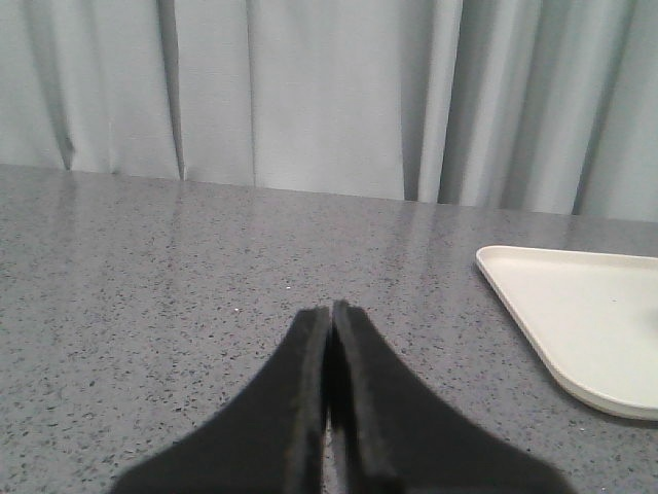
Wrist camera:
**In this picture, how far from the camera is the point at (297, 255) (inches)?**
17.1

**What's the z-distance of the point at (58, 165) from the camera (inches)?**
24.8

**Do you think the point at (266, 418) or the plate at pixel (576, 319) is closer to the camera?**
point at (266, 418)

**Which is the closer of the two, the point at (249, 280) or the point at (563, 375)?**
point at (563, 375)

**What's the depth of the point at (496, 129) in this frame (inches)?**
24.4

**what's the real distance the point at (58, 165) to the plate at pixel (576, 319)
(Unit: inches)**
23.4

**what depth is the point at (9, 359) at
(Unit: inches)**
10.5

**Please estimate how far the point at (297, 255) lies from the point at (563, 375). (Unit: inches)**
9.0

